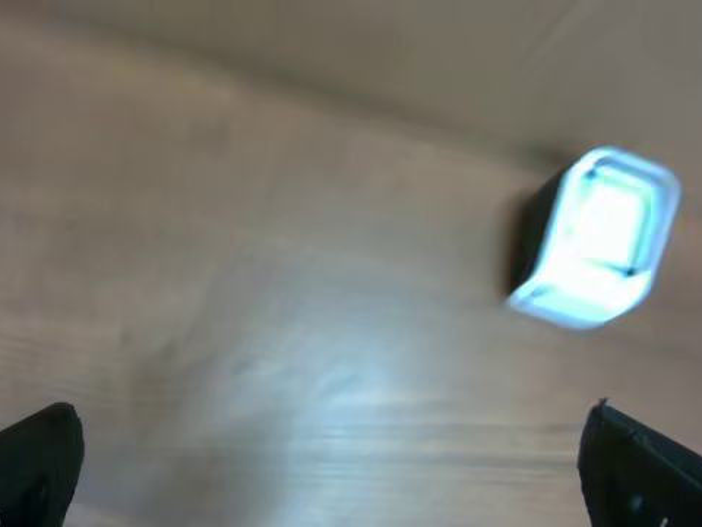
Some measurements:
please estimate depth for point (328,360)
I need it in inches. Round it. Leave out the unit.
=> 15
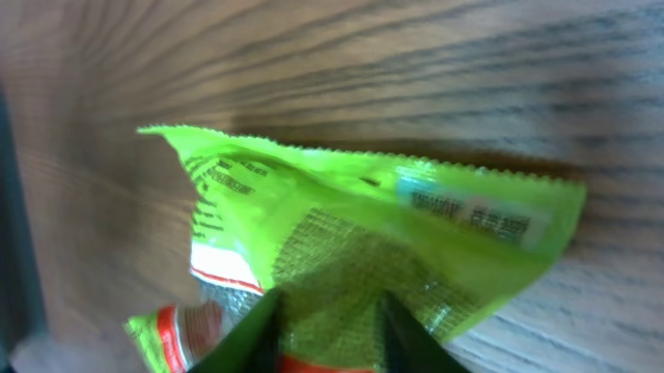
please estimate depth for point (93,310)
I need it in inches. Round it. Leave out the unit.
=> 13
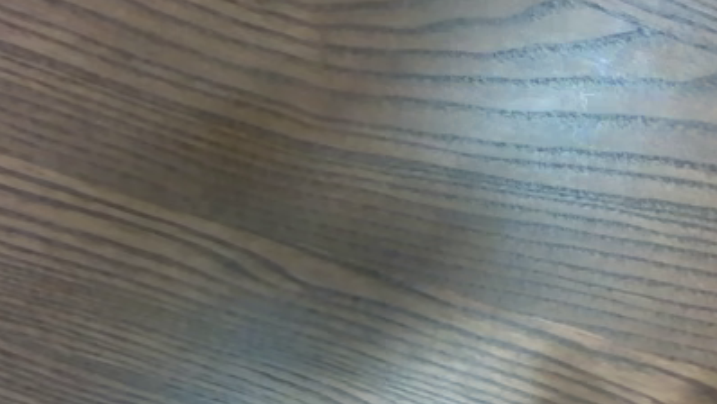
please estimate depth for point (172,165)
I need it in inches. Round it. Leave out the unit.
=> 9
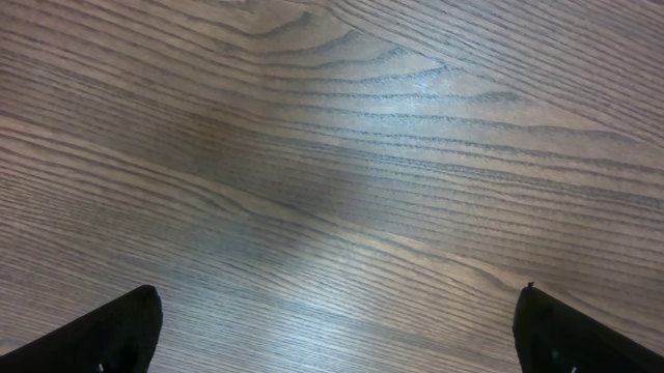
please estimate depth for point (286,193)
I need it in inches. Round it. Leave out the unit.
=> 9
